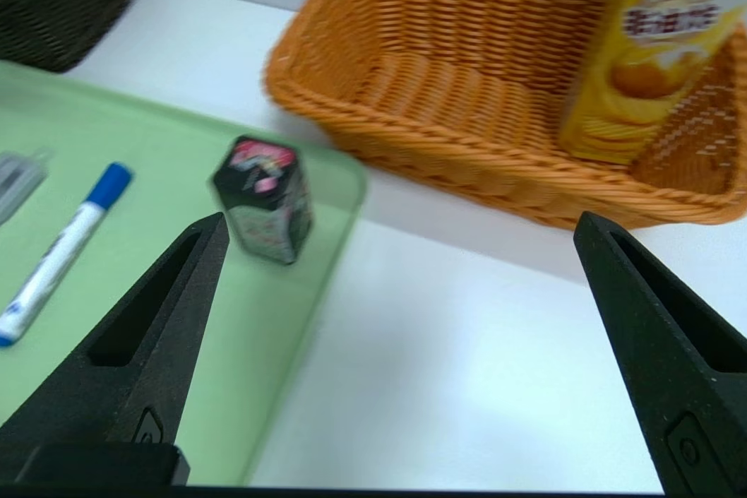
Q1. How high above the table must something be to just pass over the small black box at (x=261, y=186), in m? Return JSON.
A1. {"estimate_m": 0.08}

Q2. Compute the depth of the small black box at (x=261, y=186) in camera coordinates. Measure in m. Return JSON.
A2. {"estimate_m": 0.25}

